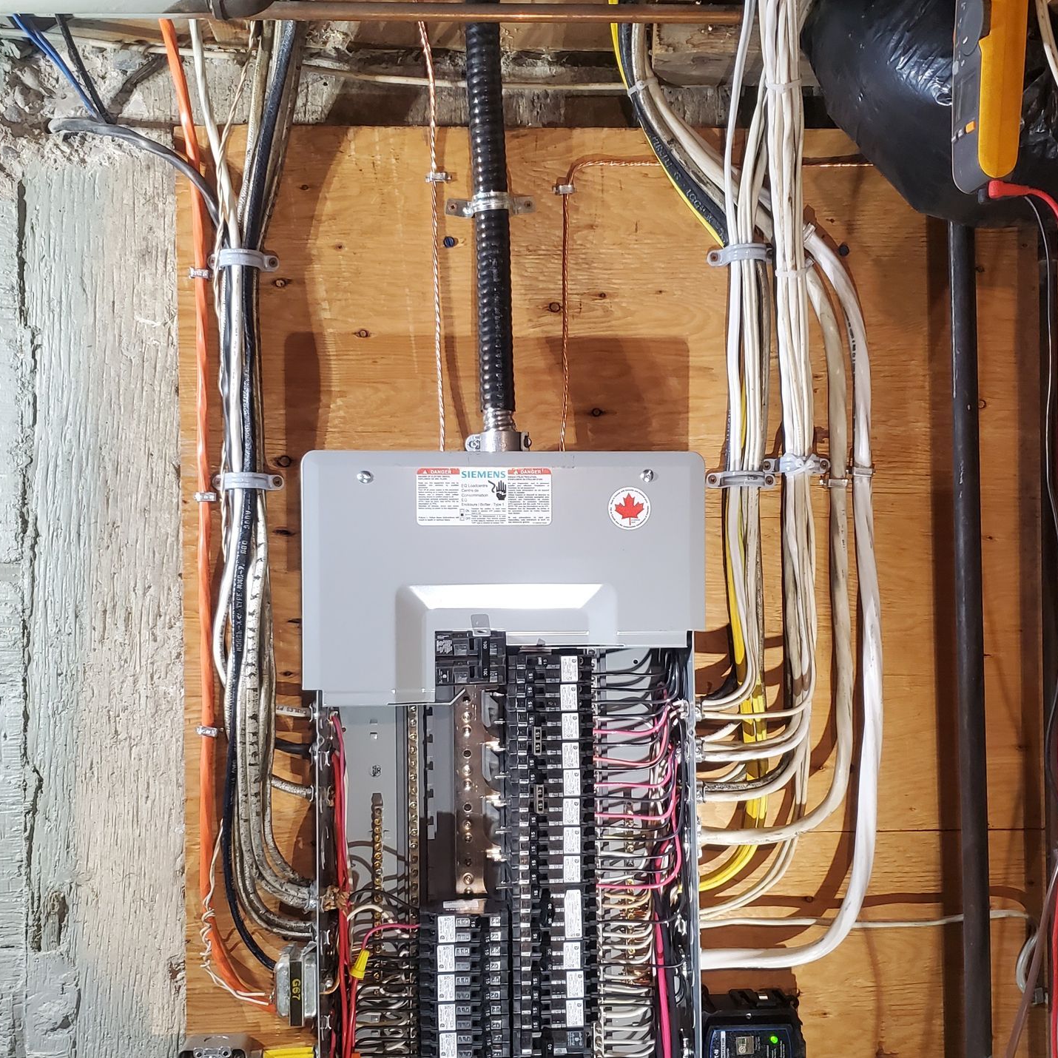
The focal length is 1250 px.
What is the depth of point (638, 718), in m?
1.197
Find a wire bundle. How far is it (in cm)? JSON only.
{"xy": [760, 348], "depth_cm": 123.2}
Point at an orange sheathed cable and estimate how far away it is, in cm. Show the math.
Location: (203, 519)
Edge pixels: (166, 19), (234, 988)
Span in pixels = sqrt((234 - 166)^2 + (988 - 19)^2) = 971 px
Physical span: about 95.8 cm
Distance = focal length * physical span / span in pixels = 1250 * 95.8 / 971 = 123.3 cm
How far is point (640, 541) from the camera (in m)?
1.115
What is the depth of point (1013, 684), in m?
1.326
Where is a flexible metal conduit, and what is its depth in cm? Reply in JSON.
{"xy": [493, 125], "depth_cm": 121.1}
